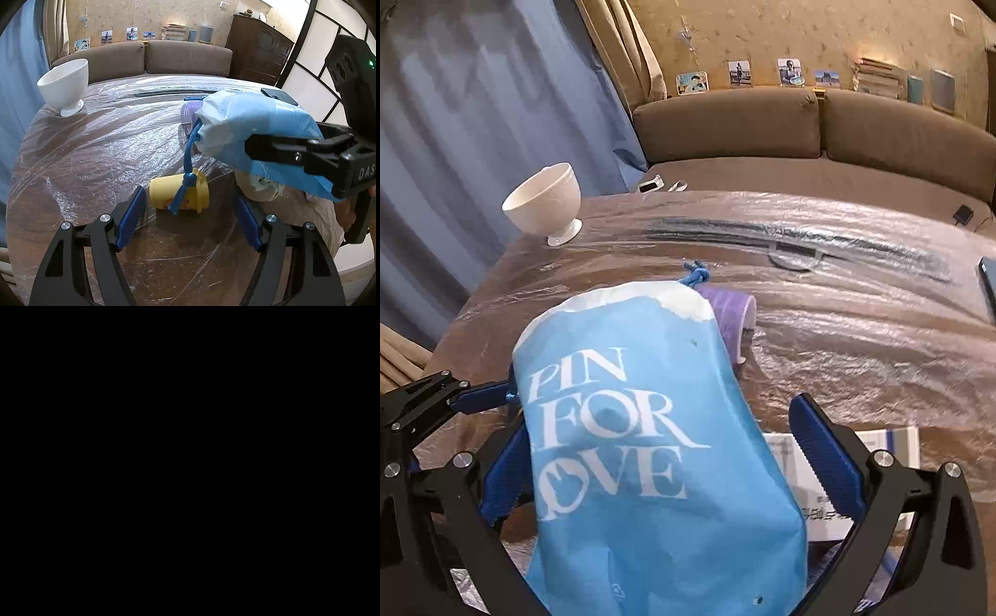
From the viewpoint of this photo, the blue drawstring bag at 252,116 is eight centimetres away.
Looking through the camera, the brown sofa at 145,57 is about one hundred sixteen centimetres away.
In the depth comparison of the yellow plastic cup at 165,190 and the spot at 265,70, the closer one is the yellow plastic cup at 165,190.
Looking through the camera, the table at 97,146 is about fourteen centimetres away.
